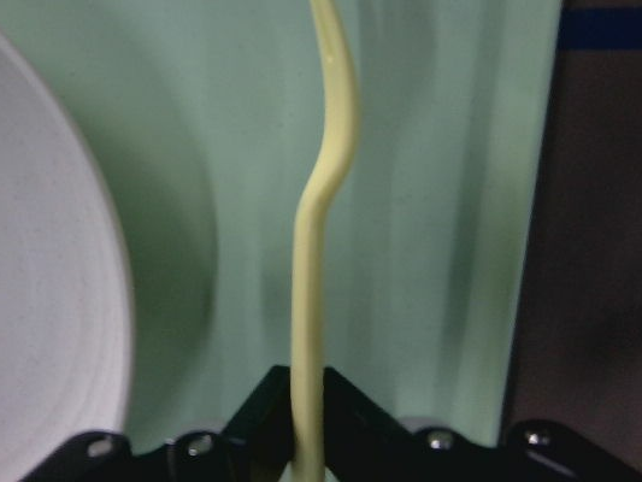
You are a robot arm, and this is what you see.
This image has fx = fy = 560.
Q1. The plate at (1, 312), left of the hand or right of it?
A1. Left.

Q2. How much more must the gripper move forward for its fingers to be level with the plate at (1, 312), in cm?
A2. About 1.3 cm.

